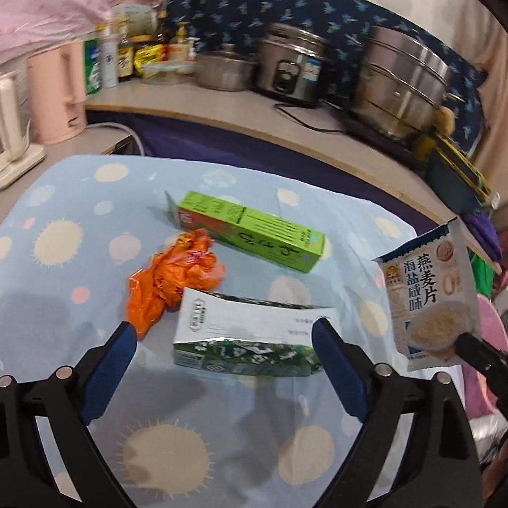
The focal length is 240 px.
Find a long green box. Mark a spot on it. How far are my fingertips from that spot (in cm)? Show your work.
Where the fingertips would meet: pixel (222, 316), depth ~ 13.1 cm
Long green box: pixel (275, 238), depth ~ 21.8 cm
Forward = object depth - fingertip depth = 21.8 - 13.1 = 8.7 cm
Right of the fingertips ~ 4.9 cm
Down from the fingertips ~ -4.8 cm
Distance = sqrt(forward**2 + right**2 + down**2) = sqrt(8.7**2 + 4.9**2 + (-4.8)**2) = 11.1 cm
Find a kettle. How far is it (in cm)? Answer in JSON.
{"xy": [56, 80], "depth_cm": 31.6}
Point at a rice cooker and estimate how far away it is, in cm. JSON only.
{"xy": [290, 55], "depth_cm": 49.0}
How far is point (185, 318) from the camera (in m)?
0.15
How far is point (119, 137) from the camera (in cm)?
45.1
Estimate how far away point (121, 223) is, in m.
0.25
